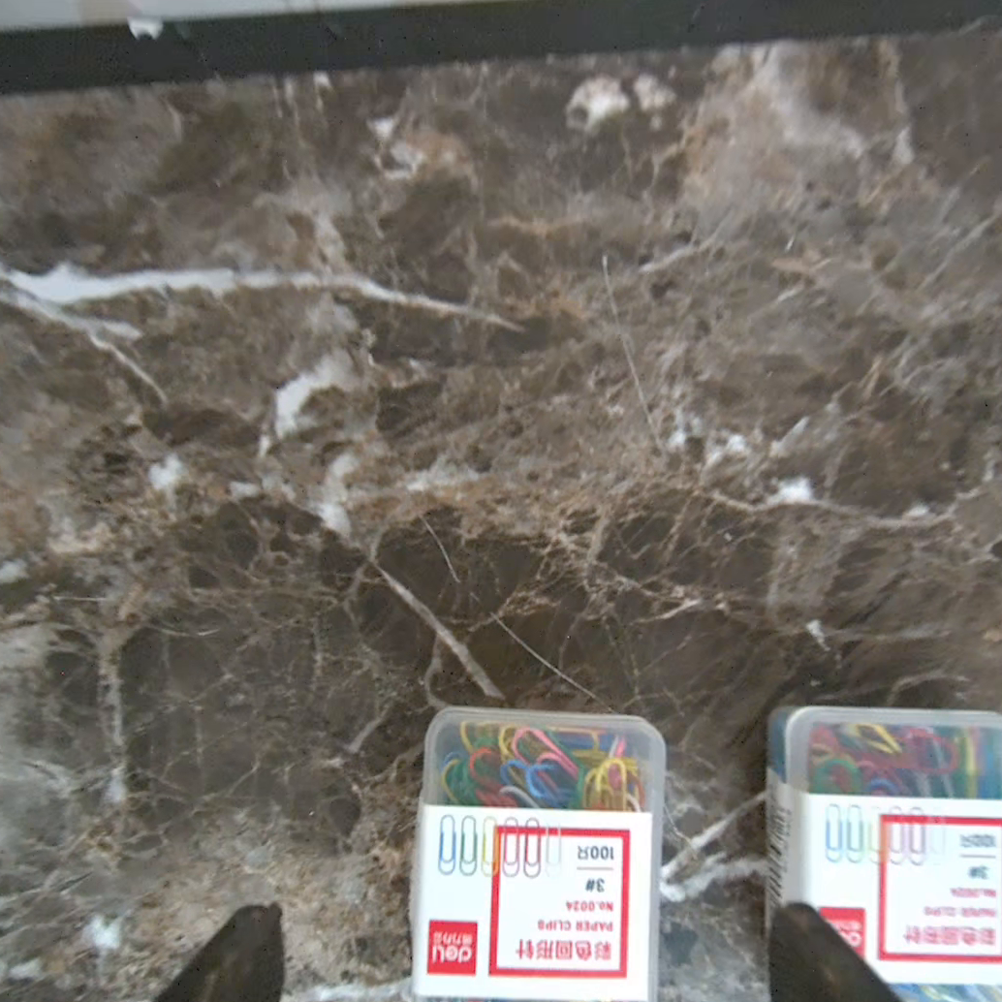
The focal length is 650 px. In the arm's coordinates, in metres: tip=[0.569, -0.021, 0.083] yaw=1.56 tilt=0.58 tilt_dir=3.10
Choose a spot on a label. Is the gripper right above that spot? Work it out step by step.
Label: at (533, 883)
Going straight down, the gripper lands at: (519, 858)
Error right in the picture: about 0.002 m
Error up in the picture: about -0.005 m
Picture right, in the arm's axes = (cos(yaw), sin(yaw)) = (cos(1.56), sin(1.56)) = (0.011, 1.000)
Picture up, in the arm's axes = (-sin(yaw), cos(yaw)) = (-1.000, 0.011)
Move = error right * picture right + error up * picture up = 0.002 * (0.011, 1.000) + (-0.005) * (-1.000, 0.011) = (0.005, 0.002) m
Goal = tip + move = (0.569, -0.021) + (0.005, 0.002) = (0.574, -0.019) m
Length of the move = sqrt(0.005^2 + 0.002^2) = 0.005 m
Lined up (within 0.02 m)? 0.005 < 0.02, so yes
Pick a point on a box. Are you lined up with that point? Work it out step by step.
Box: at (546, 786)
Going straight down, the gripper lands at: (519, 858)
Error right in the picture: about 0.005 m
Error up in the picture: about 0.013 m
Picture right, in the arm's axes = (cos(yaw), sin(yaw)) = (cos(1.56), sin(1.56)) = (0.011, 1.000)
Picture up, in the arm's axes = (-sin(yaw), cos(yaw)) = (-1.000, 0.011)
Move = error right * picture right + error up * picture up = 0.005 * (0.011, 1.000) + 0.013 * (-1.000, 0.011) = (-0.013, 0.005) m
Goal = tip + move = (0.569, -0.021) + (-0.013, 0.005) = (0.556, -0.016) m
Length of the move = sqrt((-0.013)^2 + 0.005^2) = 0.014 m
Lined up (within 0.02 m)? 0.014 < 0.02, so yes
